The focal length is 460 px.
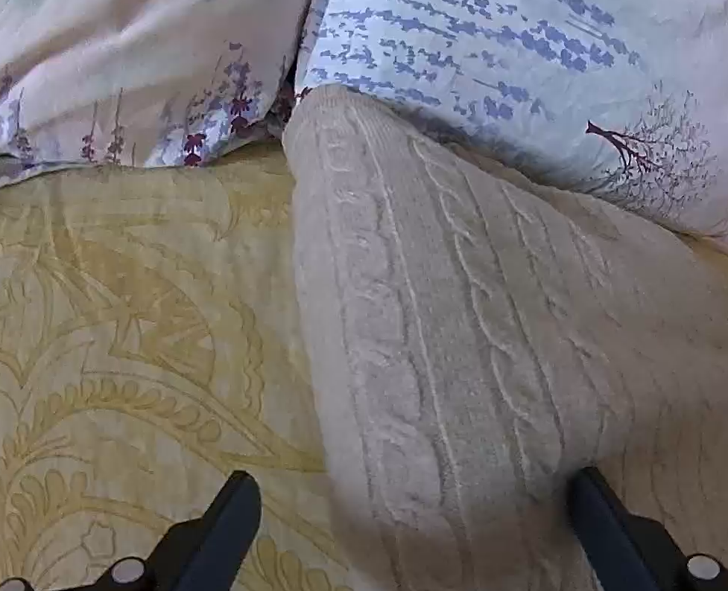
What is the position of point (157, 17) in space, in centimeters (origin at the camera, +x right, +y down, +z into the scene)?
(-9.2, -12.4, 15.8)

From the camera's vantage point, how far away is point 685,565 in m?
0.059

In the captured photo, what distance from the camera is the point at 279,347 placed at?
0.536 feet

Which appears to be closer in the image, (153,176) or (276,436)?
(276,436)

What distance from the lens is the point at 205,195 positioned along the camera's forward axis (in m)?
0.206

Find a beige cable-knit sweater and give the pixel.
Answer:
(479, 394)

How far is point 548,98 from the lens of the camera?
213 mm

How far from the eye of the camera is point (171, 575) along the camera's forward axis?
66 mm

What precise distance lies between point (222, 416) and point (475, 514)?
0.087 meters

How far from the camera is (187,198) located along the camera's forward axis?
20.2cm

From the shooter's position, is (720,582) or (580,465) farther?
(580,465)

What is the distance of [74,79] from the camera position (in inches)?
6.04

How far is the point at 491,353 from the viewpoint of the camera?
118 mm

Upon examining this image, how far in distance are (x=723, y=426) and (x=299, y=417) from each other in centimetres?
17.0

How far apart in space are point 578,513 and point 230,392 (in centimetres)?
11.4

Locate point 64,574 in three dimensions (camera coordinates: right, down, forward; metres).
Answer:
(-0.091, 0.075, 0.093)

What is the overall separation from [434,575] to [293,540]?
0.054 m

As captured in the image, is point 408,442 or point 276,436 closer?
point 408,442
